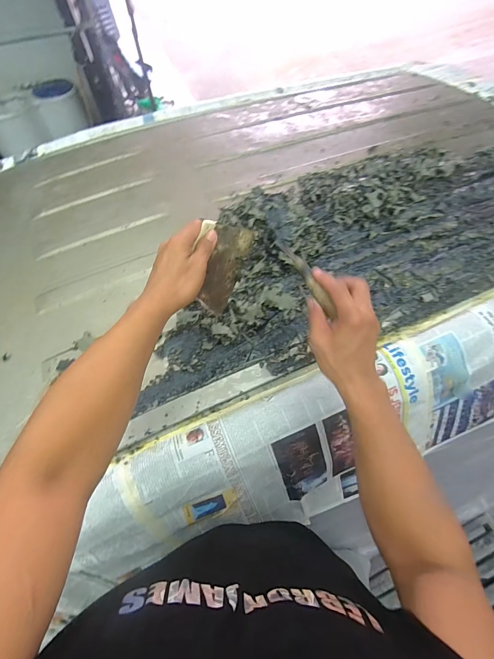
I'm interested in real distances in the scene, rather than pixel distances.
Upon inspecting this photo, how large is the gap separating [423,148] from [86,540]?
3.493ft

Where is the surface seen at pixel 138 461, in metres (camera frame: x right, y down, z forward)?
(-0.162, 0.198, 0.476)

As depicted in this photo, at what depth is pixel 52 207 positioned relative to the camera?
0.775 meters

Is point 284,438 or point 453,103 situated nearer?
point 284,438

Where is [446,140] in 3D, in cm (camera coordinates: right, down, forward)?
(53.7, -50.7, 85.4)

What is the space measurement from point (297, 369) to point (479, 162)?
73.2 cm

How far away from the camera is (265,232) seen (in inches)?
24.49

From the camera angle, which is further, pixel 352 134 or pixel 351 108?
pixel 351 108

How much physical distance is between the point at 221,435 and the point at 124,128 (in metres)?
1.024

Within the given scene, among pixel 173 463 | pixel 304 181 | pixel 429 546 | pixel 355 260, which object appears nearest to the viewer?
pixel 429 546

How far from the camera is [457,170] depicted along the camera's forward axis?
0.762 meters

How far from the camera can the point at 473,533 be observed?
1.149 meters

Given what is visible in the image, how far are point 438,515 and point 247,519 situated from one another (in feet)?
1.034

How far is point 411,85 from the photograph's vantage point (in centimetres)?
107.6

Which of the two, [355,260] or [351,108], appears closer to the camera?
[355,260]

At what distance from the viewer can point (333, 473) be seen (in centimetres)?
55.4

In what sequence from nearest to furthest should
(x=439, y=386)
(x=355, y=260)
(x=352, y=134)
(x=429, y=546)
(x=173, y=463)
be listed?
(x=429, y=546)
(x=173, y=463)
(x=439, y=386)
(x=355, y=260)
(x=352, y=134)

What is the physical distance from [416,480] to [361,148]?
0.824 meters

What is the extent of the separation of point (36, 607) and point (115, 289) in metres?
0.513

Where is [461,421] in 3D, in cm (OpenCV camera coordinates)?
(41.9, 18.0, 62.1)

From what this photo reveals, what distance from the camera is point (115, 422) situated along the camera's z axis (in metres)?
0.319

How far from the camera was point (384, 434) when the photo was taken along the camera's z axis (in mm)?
345

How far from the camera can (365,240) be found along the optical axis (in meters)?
0.660
